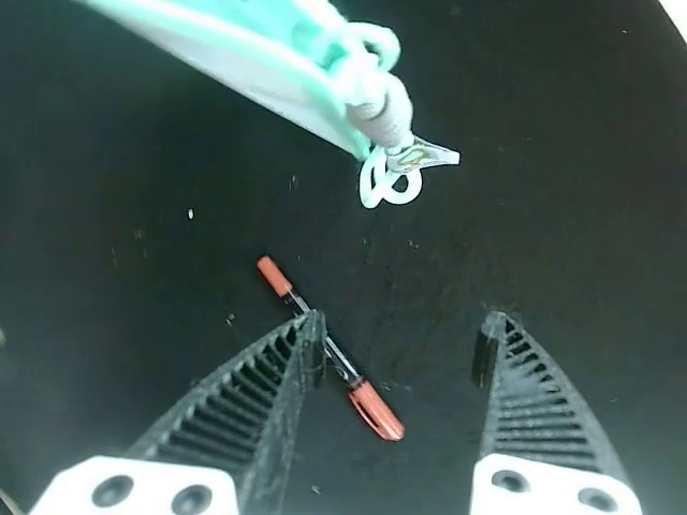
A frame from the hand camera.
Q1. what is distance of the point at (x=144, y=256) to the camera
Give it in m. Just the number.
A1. 0.292

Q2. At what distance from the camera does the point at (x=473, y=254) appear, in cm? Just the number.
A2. 33.6

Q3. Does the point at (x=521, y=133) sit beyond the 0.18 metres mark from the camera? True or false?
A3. True

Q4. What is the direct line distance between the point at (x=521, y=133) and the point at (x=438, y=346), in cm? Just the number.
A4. 16.4

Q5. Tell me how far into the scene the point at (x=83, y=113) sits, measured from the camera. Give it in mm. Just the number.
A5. 291

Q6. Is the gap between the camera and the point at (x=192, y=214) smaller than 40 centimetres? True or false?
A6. True

